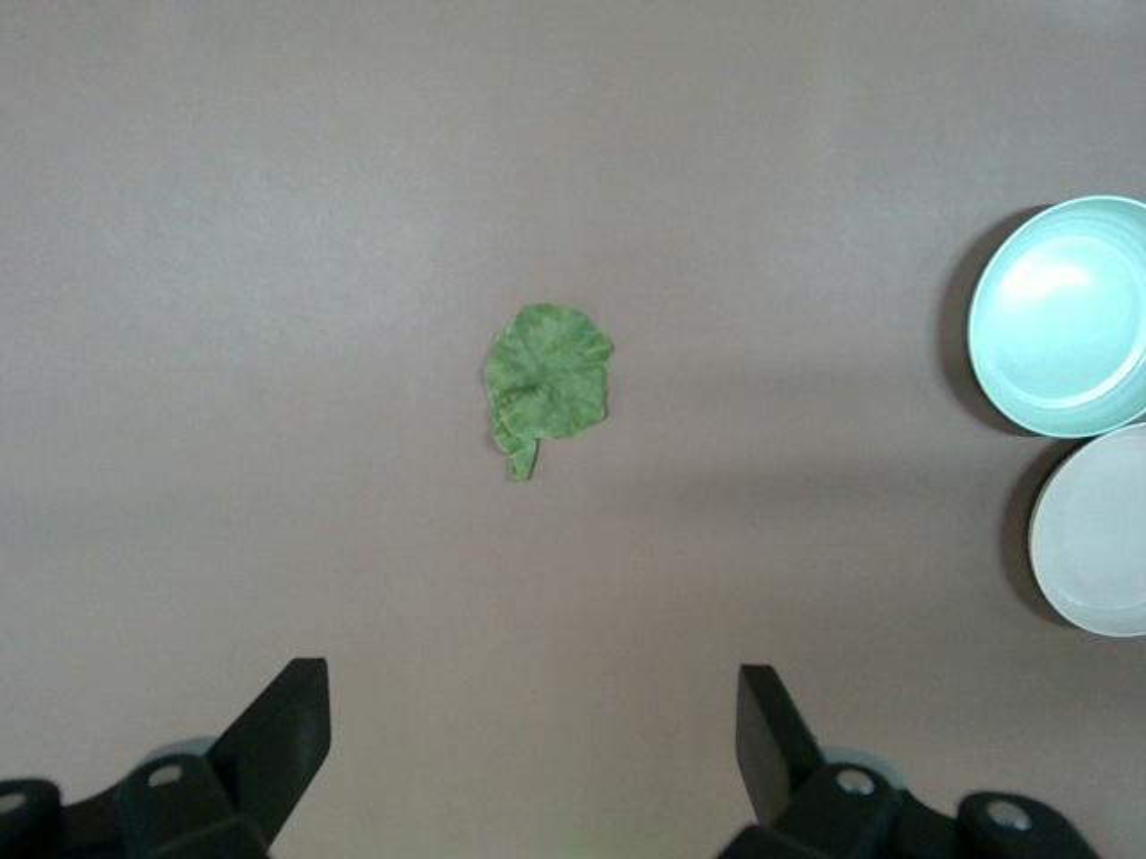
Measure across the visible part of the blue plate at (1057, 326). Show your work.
Real span ≈ 19.1 cm
Opposite edges: (1057, 206), (1057, 435)
Span in pixels = 435 - 206 = 229 px
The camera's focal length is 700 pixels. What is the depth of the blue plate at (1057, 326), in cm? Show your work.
Depth = focal length · real span / span in pixels = 700 · 19.1 / 229 = 58.4 cm
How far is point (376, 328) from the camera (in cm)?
57.4
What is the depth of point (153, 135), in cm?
54.1
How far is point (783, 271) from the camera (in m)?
0.58
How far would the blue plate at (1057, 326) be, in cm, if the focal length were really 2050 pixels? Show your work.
Depth = focal length · real span / span in pixels = 2050 · 19.1 / 229 = 171.0 cm
